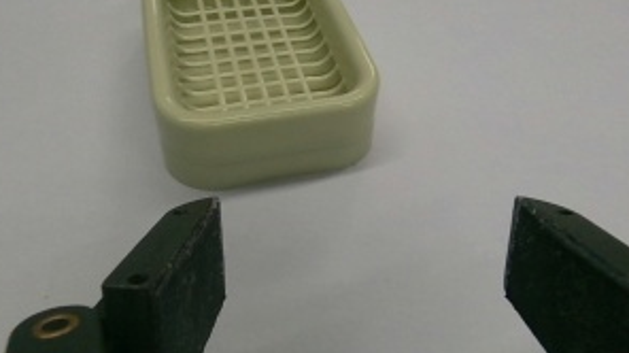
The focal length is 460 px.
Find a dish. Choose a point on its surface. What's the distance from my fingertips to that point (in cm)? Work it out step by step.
Where the fingertips would meet: at (356, 232), depth ≈ 11.4 cm
Dish: at (260, 64), depth ≈ 20.4 cm
Forward = object depth - fingertip depth = 20.4 - 11.4 = 9.0 cm
Right of the fingertips ≈ -3.5 cm
Down from the fingertips ≈ -6.8 cm
Straight-line distance = sqrt(forward^2 + right^2 + down^2) = sqrt(9.0^2 + (-3.5)^2 + (-6.8)^2) = 11.8 cm
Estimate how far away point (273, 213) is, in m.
0.174
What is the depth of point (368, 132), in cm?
18.4
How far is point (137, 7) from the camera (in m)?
0.249
